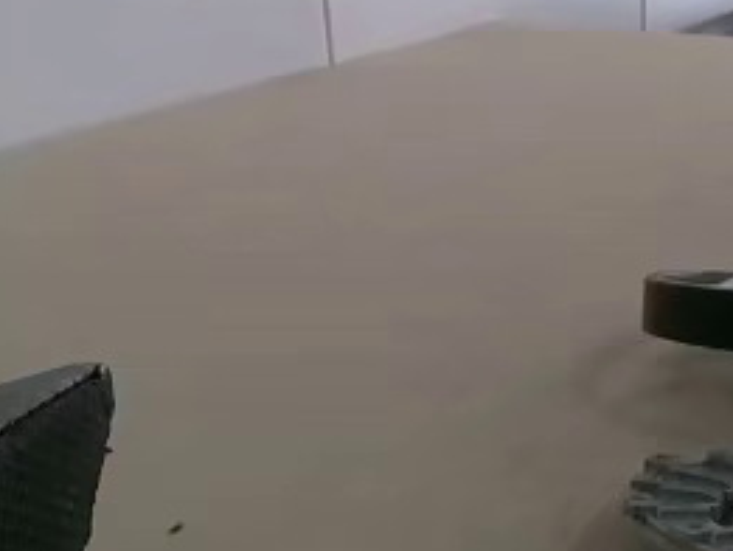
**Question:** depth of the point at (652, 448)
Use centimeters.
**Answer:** Around 26.8 centimeters

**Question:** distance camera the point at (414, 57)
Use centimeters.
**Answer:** Around 81.4 centimeters

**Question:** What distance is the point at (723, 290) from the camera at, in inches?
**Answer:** Around 10.6 inches

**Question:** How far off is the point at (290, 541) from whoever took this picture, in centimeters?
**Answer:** Around 24.5 centimeters

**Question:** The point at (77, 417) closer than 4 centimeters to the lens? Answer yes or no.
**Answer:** No

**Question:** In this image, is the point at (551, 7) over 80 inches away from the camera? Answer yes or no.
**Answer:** No

